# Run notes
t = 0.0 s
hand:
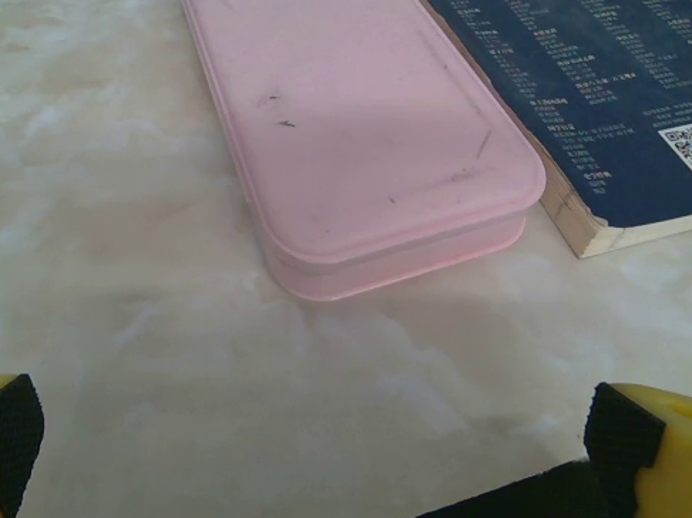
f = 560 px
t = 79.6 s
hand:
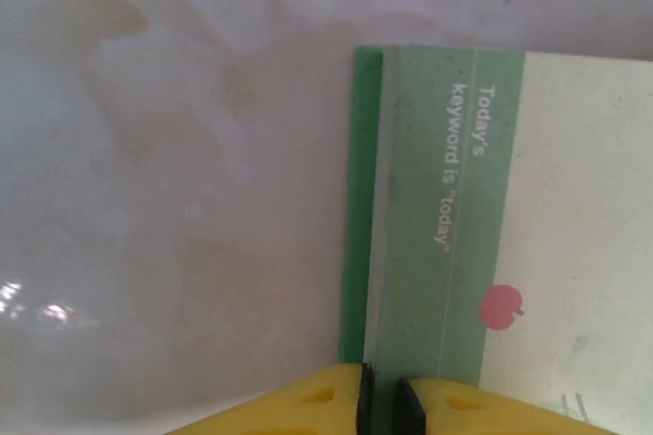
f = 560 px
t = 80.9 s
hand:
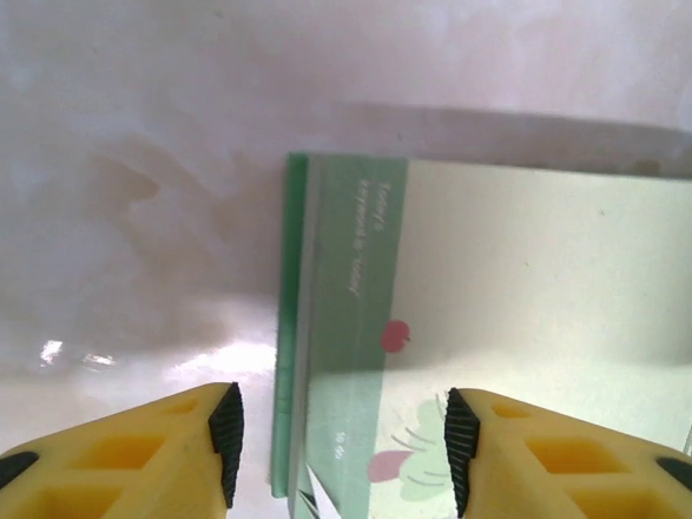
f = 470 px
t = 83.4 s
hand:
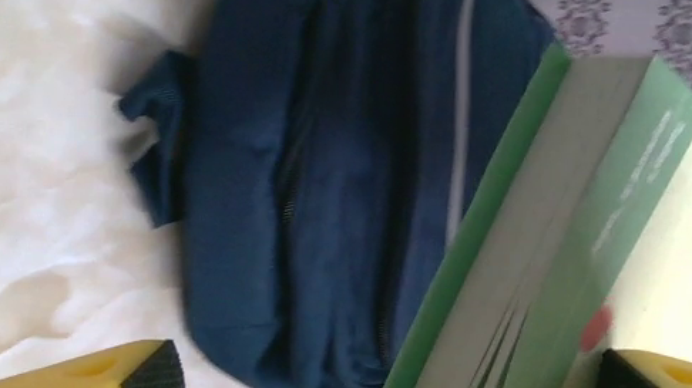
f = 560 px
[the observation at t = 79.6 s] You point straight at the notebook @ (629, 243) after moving 35 millimetres to the right and 27 millimetres up.
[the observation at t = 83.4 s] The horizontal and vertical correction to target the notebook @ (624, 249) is 38 millimetres to the right and 20 millimetres up.
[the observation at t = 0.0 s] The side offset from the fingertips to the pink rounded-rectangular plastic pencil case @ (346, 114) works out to 11 millimetres to the right.
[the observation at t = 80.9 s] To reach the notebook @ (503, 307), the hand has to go right.
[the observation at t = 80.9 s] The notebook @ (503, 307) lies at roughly 106 millimetres from the camera.
